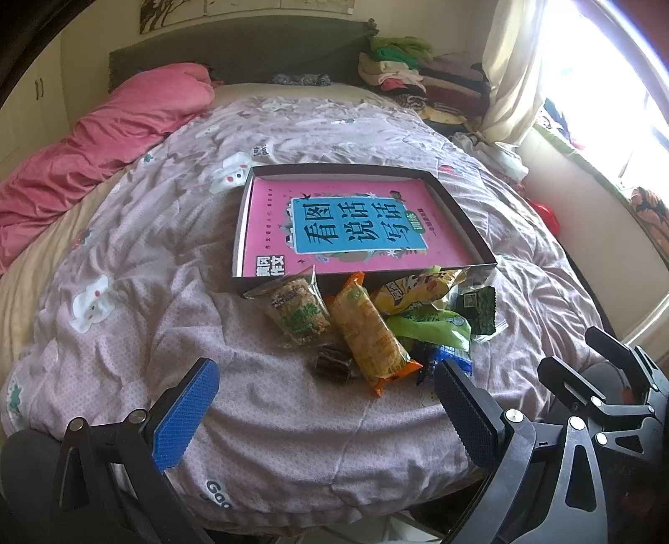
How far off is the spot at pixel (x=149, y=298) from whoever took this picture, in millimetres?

222

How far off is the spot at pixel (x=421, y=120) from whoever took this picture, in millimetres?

895

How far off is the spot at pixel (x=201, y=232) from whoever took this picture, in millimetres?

293

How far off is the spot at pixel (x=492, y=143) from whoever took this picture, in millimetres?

1188

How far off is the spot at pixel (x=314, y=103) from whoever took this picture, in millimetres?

772

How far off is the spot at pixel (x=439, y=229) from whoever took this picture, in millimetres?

340

